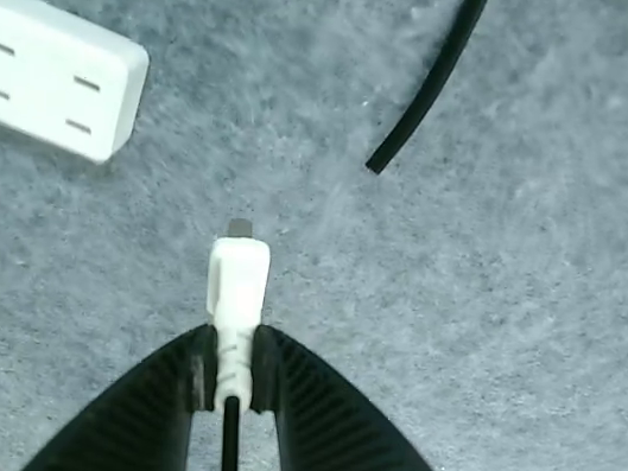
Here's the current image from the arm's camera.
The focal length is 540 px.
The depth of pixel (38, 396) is 23.0 centimetres.
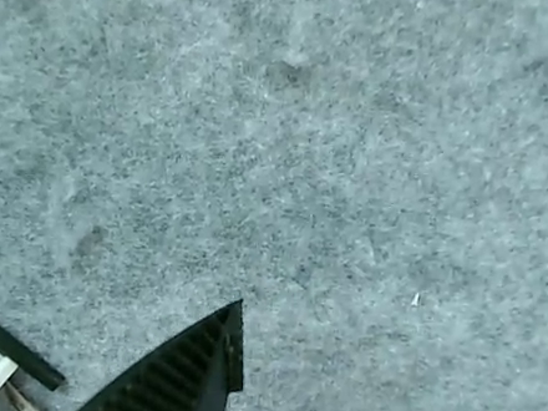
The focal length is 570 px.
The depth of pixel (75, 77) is 13.4 centimetres.
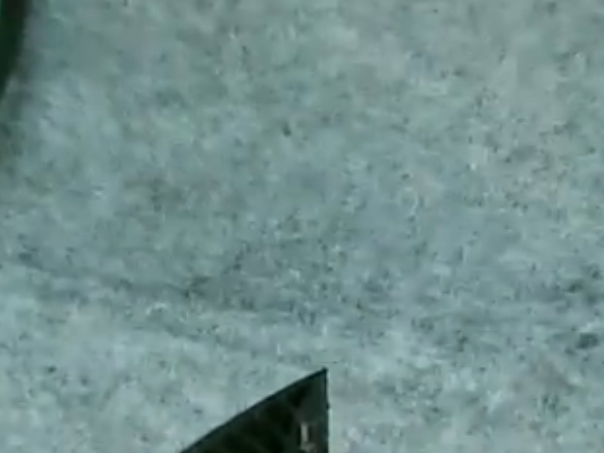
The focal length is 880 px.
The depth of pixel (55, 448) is 14.4 centimetres.
